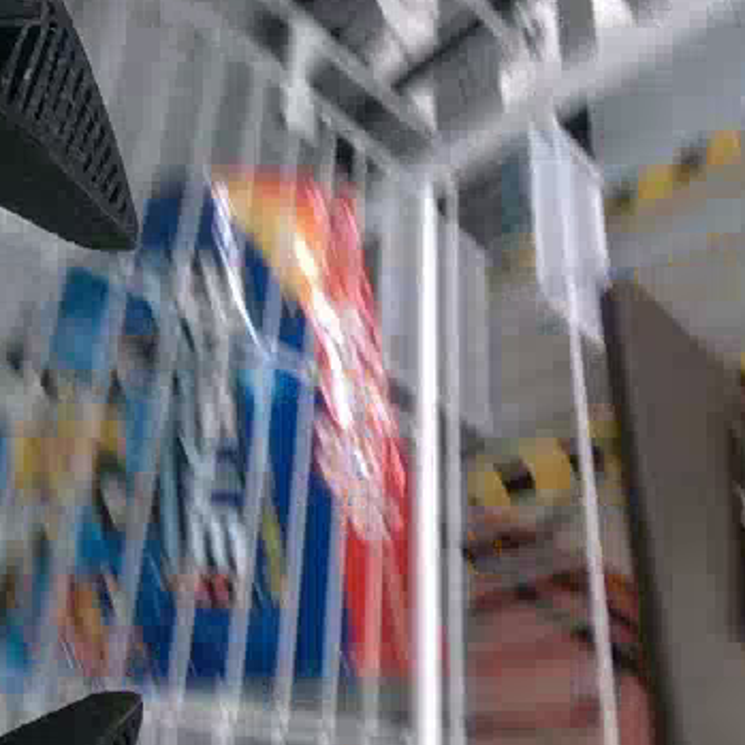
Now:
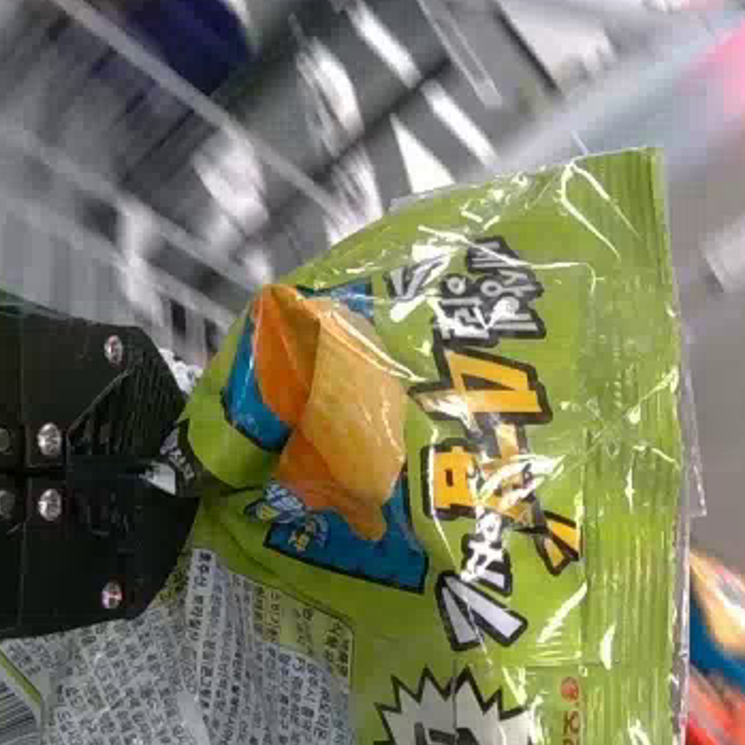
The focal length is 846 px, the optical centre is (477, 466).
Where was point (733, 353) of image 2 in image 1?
out of view
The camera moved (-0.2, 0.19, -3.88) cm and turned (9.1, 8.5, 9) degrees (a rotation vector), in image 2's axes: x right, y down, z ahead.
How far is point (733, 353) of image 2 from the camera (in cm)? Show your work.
Same point in image 1: out of view, so can't triangulate
Depth by eye ≈ 163.9 cm
